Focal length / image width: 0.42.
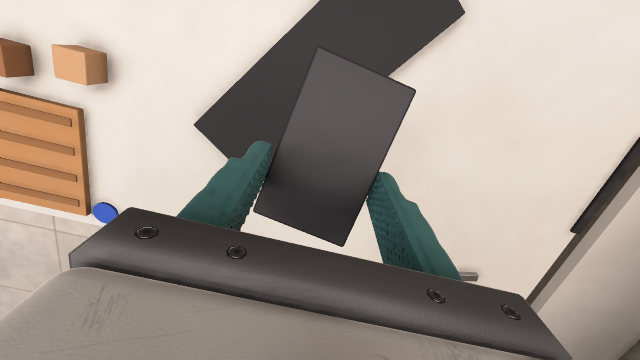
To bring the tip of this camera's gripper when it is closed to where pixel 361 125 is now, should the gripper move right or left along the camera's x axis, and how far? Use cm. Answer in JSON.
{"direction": "right", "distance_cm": 2.4}

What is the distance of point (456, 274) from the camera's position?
101 millimetres

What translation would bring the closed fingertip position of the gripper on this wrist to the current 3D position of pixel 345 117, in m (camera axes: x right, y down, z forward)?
(0.015, -0.034, -0.014)

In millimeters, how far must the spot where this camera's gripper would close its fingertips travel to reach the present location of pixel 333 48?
322

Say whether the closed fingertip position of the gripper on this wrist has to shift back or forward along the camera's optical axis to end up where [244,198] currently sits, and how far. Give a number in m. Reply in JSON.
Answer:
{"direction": "back", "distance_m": 0.070}

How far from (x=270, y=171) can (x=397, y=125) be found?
8.3cm

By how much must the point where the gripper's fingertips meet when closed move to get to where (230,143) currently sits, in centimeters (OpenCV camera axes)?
(-15.9, -6.1, 31.7)

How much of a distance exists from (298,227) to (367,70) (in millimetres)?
106

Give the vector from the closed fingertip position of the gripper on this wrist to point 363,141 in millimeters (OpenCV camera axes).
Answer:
(26, -20, -11)

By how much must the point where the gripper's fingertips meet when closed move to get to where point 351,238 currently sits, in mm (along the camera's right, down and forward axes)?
(66, 128, 417)

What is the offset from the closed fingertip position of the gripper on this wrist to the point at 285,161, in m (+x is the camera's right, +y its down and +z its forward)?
(-0.022, -0.008, -0.009)

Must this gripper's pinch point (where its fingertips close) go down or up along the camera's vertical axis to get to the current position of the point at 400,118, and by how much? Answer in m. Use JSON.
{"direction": "up", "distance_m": 0.033}

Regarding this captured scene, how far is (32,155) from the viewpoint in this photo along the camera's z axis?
0.521 m

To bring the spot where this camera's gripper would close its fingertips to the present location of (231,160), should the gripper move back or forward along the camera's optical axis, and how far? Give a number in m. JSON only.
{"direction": "back", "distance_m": 0.048}

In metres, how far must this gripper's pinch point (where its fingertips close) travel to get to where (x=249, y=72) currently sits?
0.336

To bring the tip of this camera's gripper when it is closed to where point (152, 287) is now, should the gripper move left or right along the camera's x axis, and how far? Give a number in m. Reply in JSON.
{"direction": "left", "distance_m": 0.032}

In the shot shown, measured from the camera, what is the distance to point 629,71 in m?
0.460

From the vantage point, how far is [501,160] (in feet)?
1.725

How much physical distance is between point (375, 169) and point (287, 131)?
0.059m

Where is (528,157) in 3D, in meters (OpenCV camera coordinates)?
(0.384, -0.041, 0.523)
